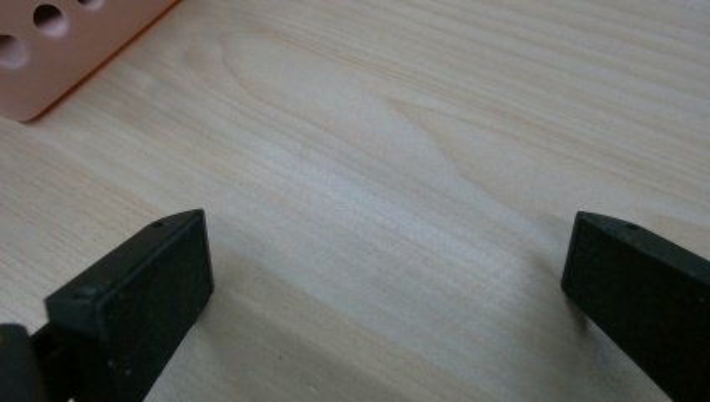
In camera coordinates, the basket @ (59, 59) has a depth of 13.2 cm.
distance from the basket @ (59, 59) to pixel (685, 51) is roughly 23.6 cm
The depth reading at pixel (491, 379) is 9.5 cm.
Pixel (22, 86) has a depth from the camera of 12.7 cm.
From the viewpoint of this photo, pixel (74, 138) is 13.2 cm away.
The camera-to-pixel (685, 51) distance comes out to 14.0 cm.
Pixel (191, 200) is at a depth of 12.1 cm.
